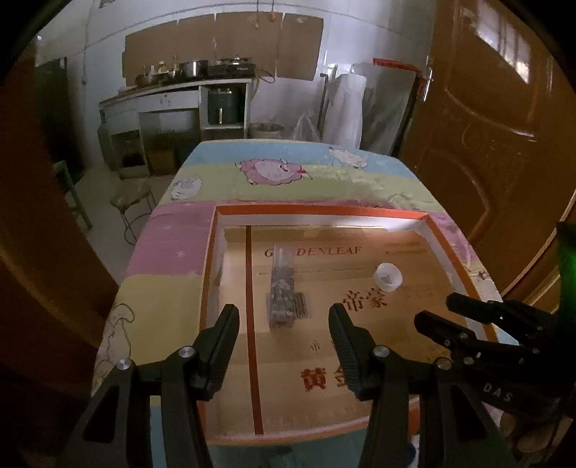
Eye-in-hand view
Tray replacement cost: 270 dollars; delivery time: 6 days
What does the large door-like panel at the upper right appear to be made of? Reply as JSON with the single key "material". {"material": "wood"}
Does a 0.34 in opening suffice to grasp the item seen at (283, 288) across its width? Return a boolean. False
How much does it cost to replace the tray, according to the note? 270 dollars
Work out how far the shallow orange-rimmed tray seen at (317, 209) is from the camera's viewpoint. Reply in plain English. About 10.2 in from the camera.
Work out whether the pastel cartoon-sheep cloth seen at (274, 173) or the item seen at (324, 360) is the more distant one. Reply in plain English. The pastel cartoon-sheep cloth is the farther one.
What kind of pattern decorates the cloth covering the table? It has pastel-coloured patches with cartoon animal-like figures on them.
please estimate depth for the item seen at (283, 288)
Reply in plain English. The depth is 7.2 in.
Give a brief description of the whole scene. A shallow brown-bottomed tray with a reddish-orange rim sits on a table with a colourful cloth, holding a clear-and-grey object and a small round white item. Black gripper fingers reach in from the bottom and right edges. Behind the table, pots stand on a counter against the wall.
